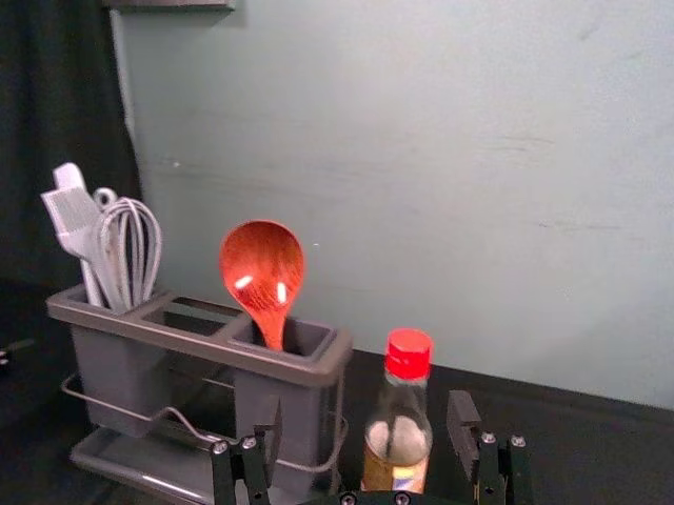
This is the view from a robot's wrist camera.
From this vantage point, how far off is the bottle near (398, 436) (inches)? about 11.3 in
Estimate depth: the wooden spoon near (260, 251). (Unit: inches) about 11.9 in
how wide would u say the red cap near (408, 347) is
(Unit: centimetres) about 2.8 cm
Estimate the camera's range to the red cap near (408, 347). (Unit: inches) about 10.6 in
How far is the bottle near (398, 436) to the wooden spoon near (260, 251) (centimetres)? about 16.3 cm
